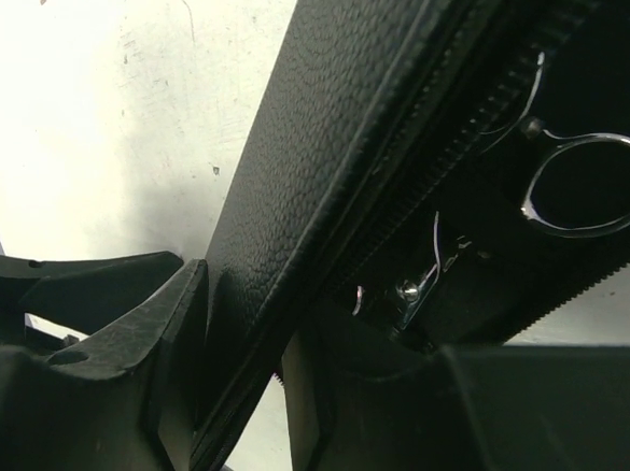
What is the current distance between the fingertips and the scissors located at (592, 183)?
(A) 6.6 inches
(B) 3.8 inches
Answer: B
